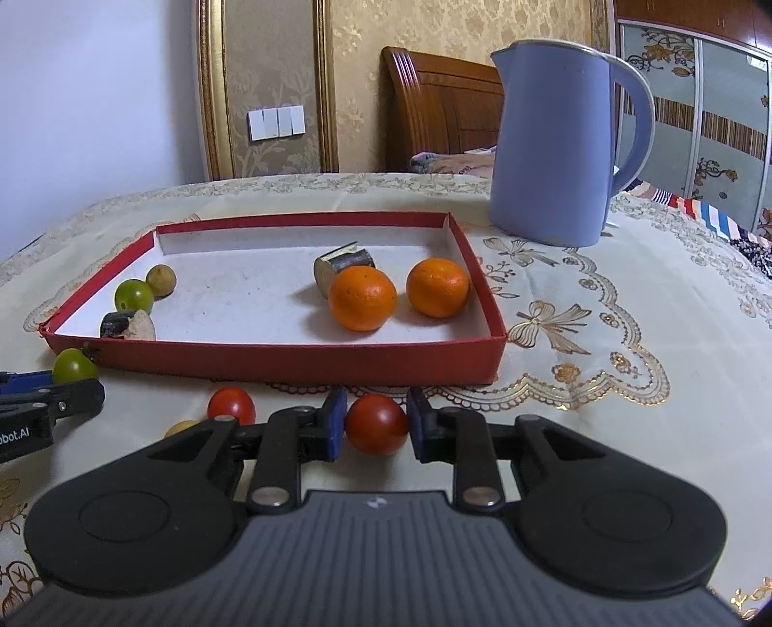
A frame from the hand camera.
Q1. Looking at this photo, what's the depth of the blue kettle in m? Round it.
A1. 0.34 m

Q2. Tell me the distance from the viewpoint to the red-rimmed white tray. In m, please. Round it.
A2. 0.25 m

Q3. Distance between the red tomato at 376,423 and the blue kettle at 553,185 please
In m, please. Round it.
A3. 0.33 m

